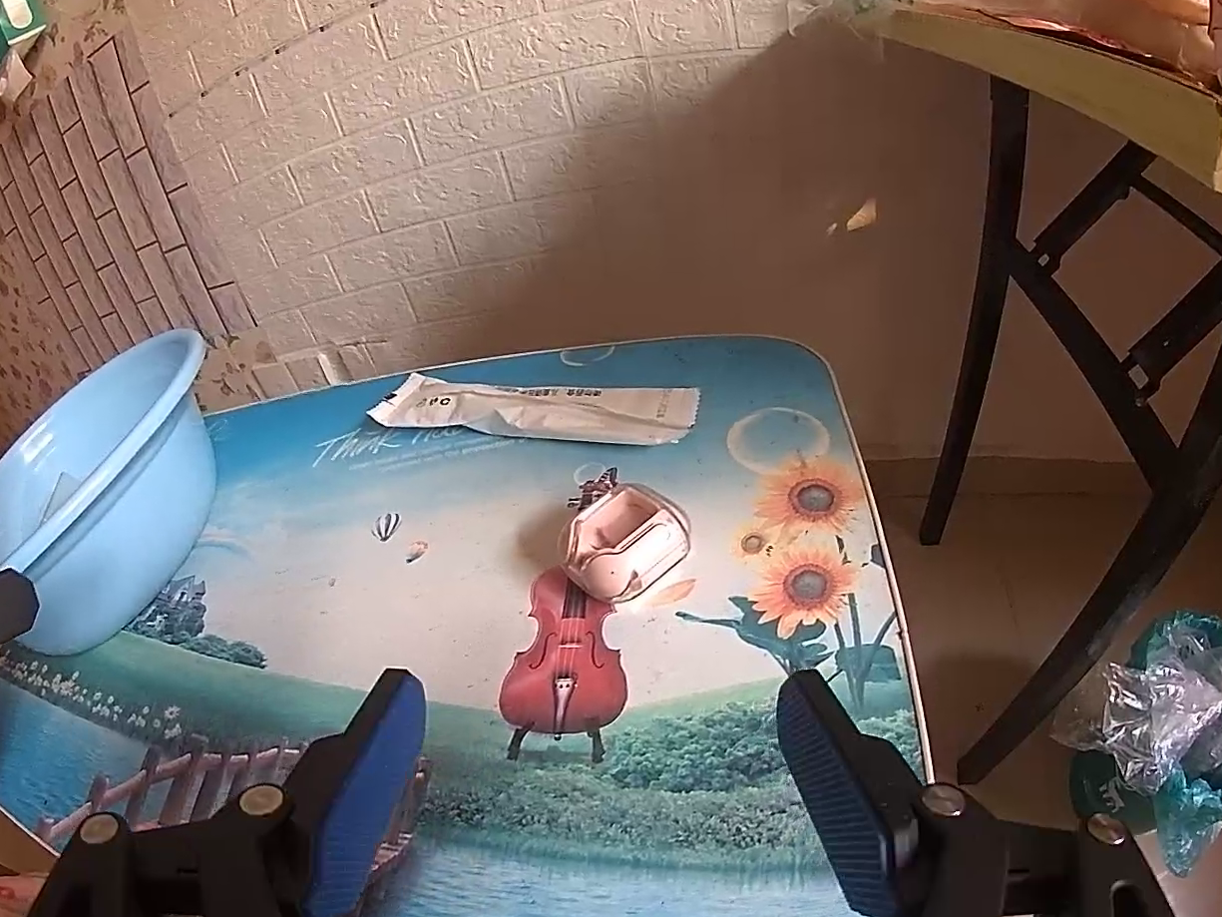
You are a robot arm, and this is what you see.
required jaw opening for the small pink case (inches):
1.8
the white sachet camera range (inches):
12.1
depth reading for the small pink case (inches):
8.5
